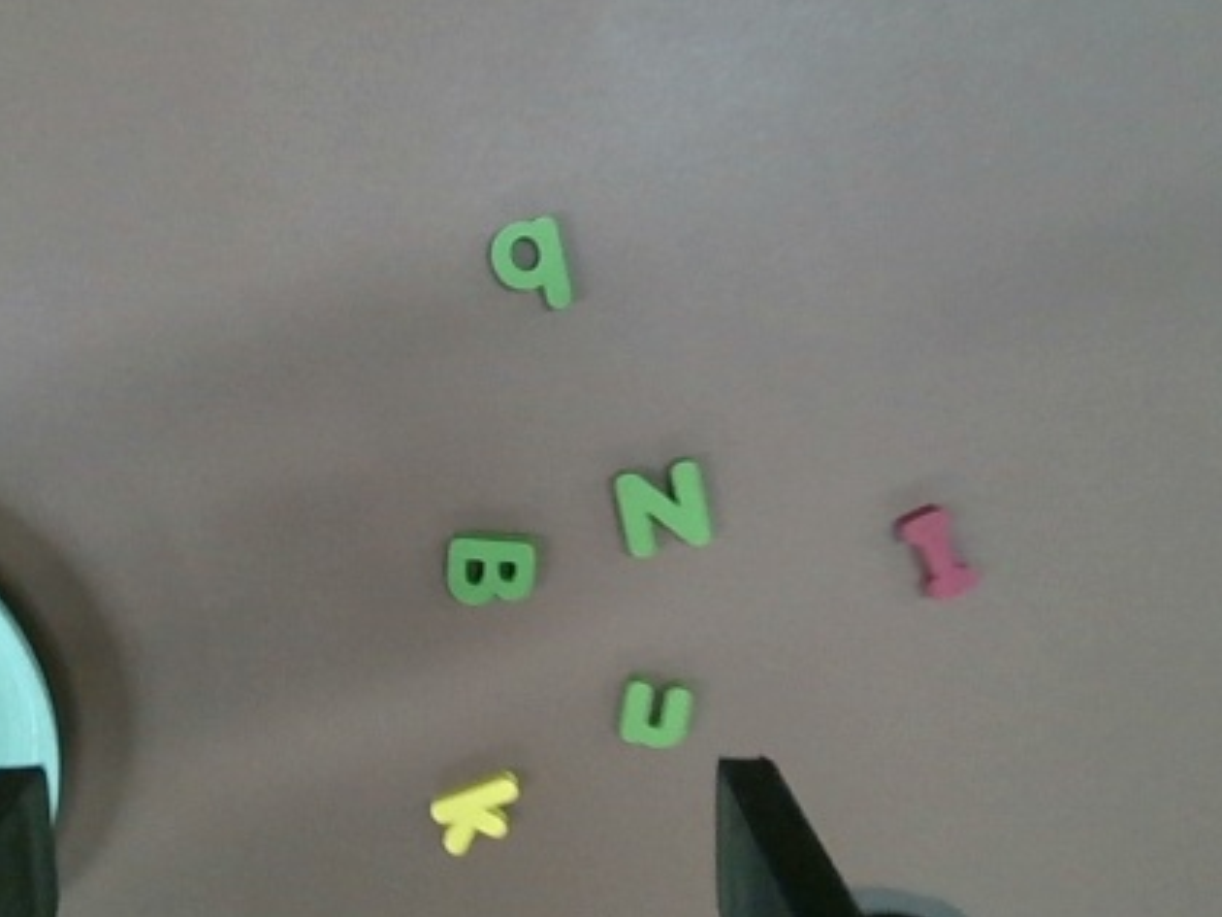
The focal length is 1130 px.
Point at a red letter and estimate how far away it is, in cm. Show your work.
Pixel: (941, 551)
Edge pixels: (917, 511), (959, 594)
Size in the image = sqrt((959 - 917)^2 + (594 - 511)^2) = 93 px
Actual size: about 3.4 cm
Depth = focal length * actual size / size in the image = 1130 * 3.4 / 93 = 41.3 cm
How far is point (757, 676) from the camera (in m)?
0.415
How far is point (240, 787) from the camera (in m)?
0.433
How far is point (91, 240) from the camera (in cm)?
40.4
